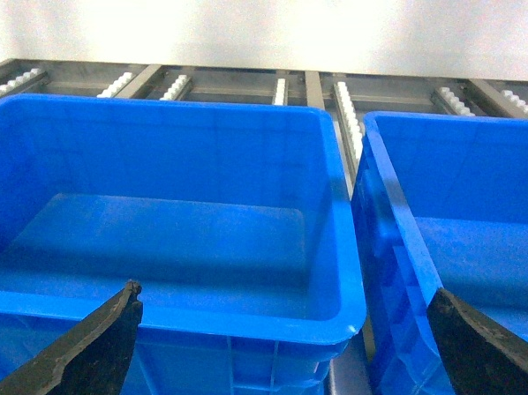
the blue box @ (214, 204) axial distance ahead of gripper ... 40 cm
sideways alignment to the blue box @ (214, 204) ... left 7 cm
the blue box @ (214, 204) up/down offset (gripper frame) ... down 18 cm
